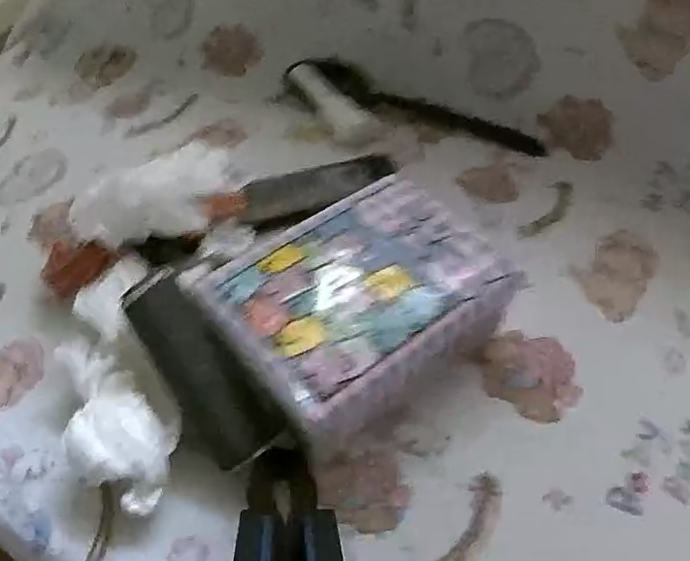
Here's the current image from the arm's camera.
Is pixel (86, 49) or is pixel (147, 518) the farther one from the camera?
pixel (86, 49)

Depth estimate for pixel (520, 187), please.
approximately 225 mm

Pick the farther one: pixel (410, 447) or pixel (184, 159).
pixel (184, 159)

